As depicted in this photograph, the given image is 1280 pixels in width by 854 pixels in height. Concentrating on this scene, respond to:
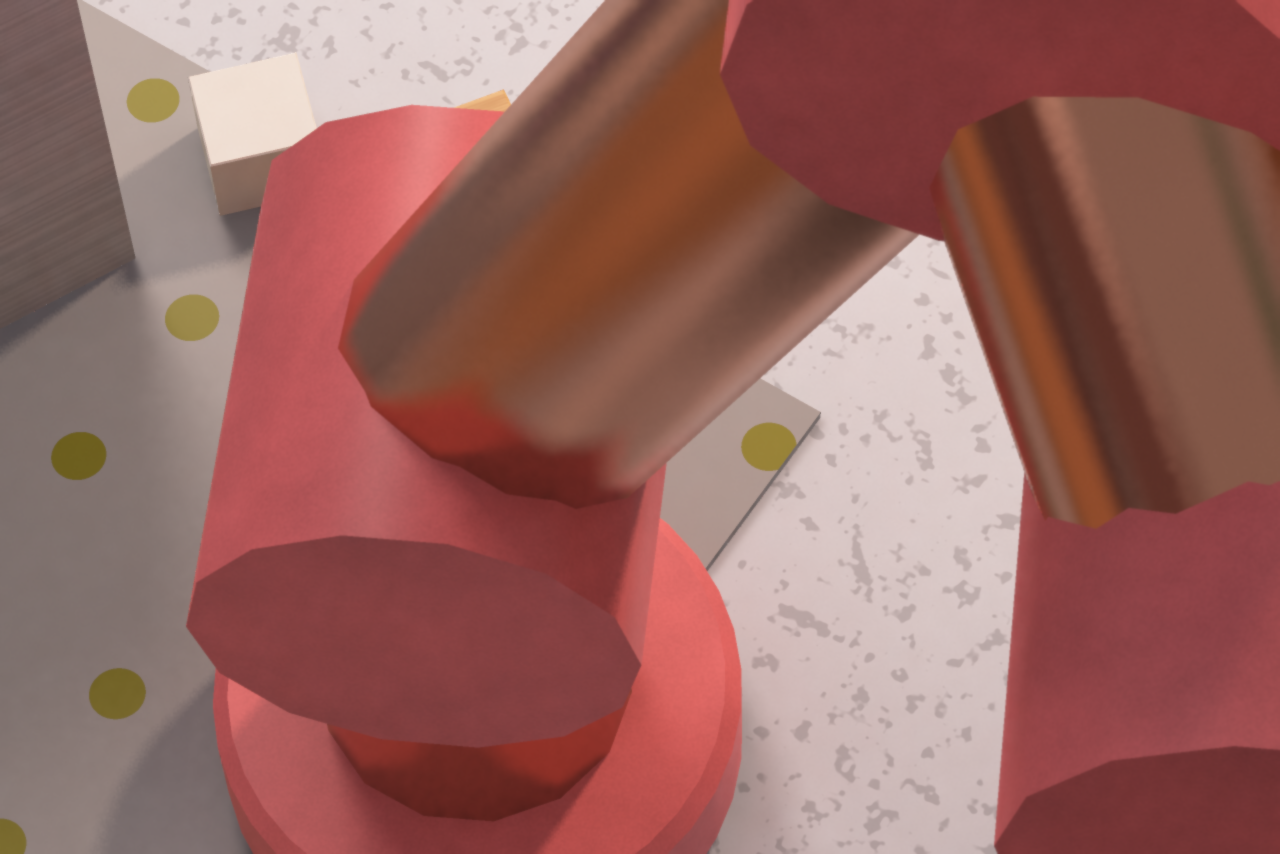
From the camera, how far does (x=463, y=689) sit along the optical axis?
1026mm

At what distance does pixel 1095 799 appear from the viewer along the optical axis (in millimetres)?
807

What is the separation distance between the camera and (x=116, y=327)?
1239 millimetres

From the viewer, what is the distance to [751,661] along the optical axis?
46.78 inches

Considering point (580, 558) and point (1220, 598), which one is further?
point (580, 558)

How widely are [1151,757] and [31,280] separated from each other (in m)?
0.514

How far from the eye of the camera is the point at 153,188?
1.260 meters

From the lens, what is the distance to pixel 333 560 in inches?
38.53

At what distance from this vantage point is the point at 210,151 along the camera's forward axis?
4.053ft

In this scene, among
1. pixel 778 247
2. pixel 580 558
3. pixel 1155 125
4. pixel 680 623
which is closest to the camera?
pixel 1155 125

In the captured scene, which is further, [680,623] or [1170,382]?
[680,623]

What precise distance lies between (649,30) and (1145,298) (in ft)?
0.398

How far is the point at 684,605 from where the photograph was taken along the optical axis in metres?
1.154

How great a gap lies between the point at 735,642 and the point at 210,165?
0.202 m

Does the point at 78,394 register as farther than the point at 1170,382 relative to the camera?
Yes

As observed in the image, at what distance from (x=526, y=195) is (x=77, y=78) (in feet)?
0.926

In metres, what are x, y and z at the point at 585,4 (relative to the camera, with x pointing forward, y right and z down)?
(1.290, -0.015, -0.118)

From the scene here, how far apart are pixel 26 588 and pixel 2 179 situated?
10.6cm

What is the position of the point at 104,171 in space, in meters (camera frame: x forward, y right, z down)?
(1.209, -0.140, -0.067)

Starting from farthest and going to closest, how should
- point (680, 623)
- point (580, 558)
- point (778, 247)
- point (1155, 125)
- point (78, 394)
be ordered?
point (78, 394) → point (680, 623) → point (580, 558) → point (778, 247) → point (1155, 125)

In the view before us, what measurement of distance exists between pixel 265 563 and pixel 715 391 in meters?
0.110

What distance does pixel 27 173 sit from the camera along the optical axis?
1.190 m

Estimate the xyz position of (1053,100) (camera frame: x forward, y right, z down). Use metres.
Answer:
(0.797, 0.071, -0.056)
